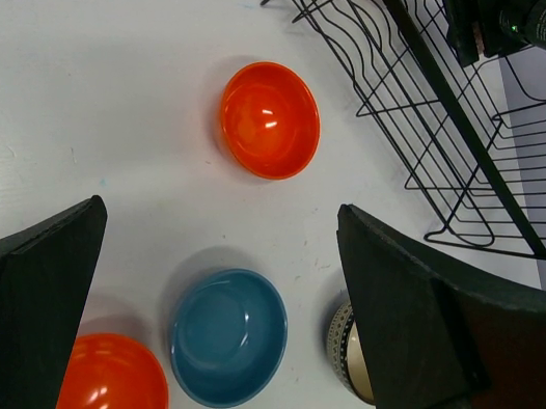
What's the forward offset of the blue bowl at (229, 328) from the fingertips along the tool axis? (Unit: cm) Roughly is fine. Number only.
4
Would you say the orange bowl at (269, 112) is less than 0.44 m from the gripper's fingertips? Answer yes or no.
yes
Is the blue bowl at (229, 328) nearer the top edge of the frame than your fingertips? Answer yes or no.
no
